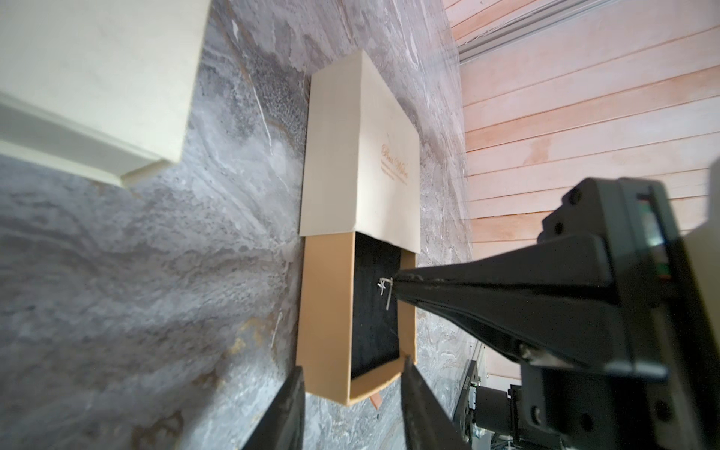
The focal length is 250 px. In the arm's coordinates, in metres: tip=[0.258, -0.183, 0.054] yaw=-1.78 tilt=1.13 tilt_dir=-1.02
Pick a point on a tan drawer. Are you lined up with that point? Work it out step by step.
Tan drawer: pixel (325, 312)
Going straight down, the gripper lands at: (280, 357)
Offset right in the image ≈ 0.007 m
Offset up in the image ≈ 0.019 m
Image right, in the arm's axes = (cos(yaw), sin(yaw)) = (cos(-1.78), sin(-1.78)) = (-0.208, -0.978)
Image up, in the arm's axes = (-sin(yaw), cos(yaw)) = (0.978, -0.208)
Move = offset right × image right + offset up × image up = 0.007 × (-0.208, -0.978) + 0.019 × (0.978, -0.208) = (0.017, -0.011) m
New position = tip + move = (0.258, -0.183) + (0.017, -0.011) = (0.275, -0.194) m
Length of the move = √(0.017² + (-0.011)²) = 0.02025 m
Lined up (within 0.02 m)? 0.02025 ≥ 0.02, so no
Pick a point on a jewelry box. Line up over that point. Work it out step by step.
Jewelry box: pixel (362, 156)
Going straight down, the gripper lands at: (280, 357)
Offset right in the image ≈ 0.008 m
Offset up in the image ≈ 0.086 m
Image right, in the arm's axes = (cos(yaw), sin(yaw)) = (cos(-1.78), sin(-1.78)) = (-0.208, -0.978)
Image up, in the arm's axes = (-sin(yaw), cos(yaw)) = (0.978, -0.208)
Move = offset right × image right + offset up × image up = 0.008 × (-0.208, -0.978) + 0.086 × (0.978, -0.208) = (0.082, -0.026) m
New position = tip + move = (0.258, -0.183) + (0.082, -0.026) = (0.340, -0.209) m
Length of the move = √(0.082² + (-0.026)²) = 0.086 m
Lined up before moving (within 0.02 m)? 0.086 ≥ 0.02, so no
